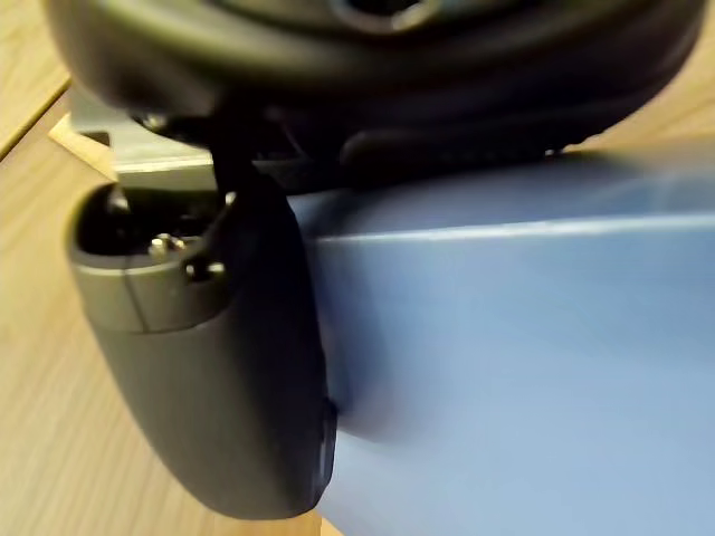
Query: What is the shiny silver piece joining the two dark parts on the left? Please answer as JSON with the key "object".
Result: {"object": "metal hinge bracket"}
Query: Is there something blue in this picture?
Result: Yes, a large smooth blue object is on the right.
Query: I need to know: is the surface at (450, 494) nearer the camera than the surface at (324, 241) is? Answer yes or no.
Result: no
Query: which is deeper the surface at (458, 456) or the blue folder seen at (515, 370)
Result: the surface at (458, 456)
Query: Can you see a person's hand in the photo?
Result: No, no hand visible.
